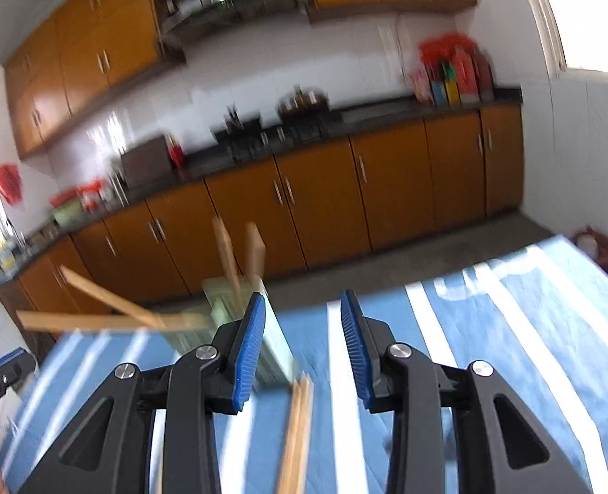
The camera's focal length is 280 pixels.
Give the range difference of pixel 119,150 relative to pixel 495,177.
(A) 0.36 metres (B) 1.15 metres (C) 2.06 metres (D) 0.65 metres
(A)
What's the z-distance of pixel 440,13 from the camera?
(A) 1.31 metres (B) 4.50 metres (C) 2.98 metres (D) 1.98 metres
(A)
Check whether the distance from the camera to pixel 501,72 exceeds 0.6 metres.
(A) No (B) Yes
(B)
